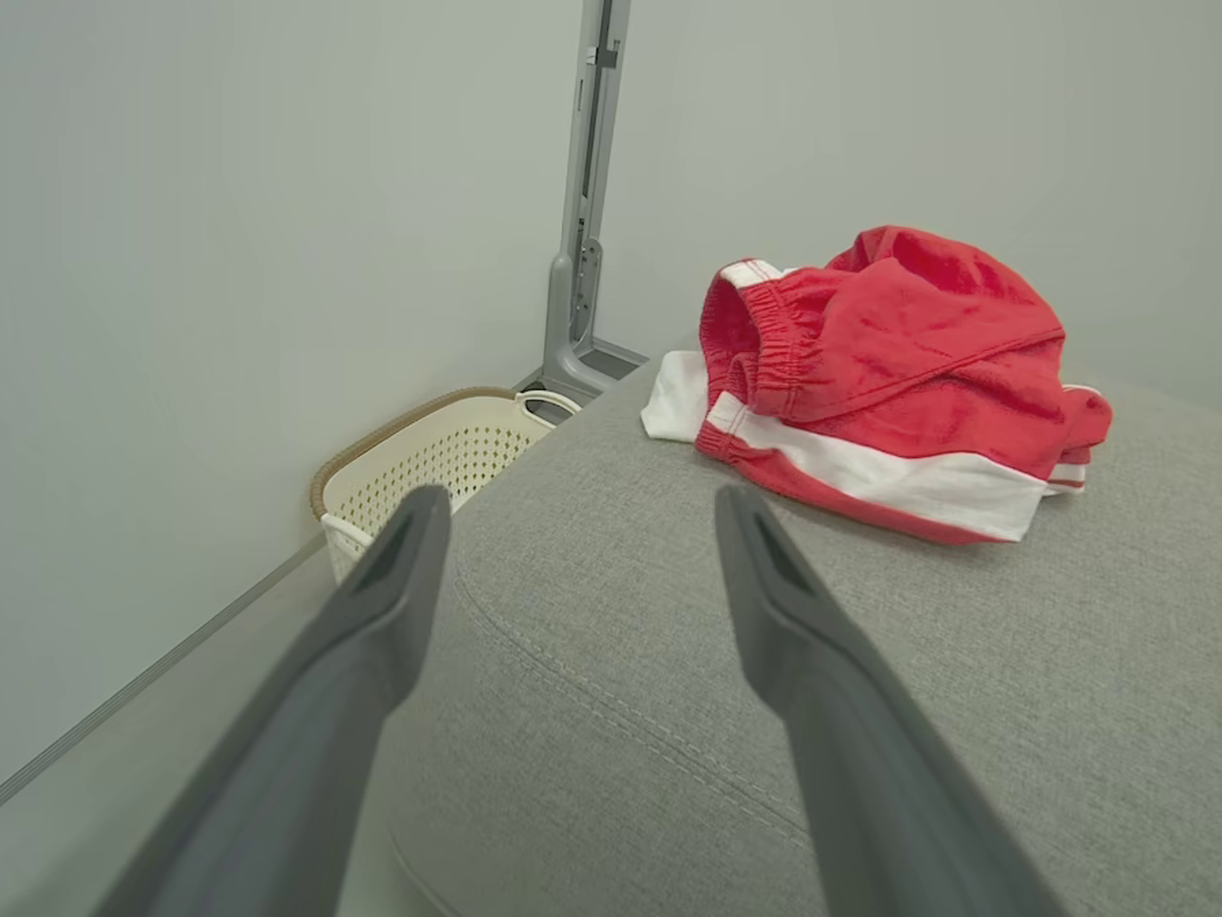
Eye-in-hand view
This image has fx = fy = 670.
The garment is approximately 21.1 centimetres in width.
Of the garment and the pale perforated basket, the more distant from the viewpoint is the pale perforated basket.
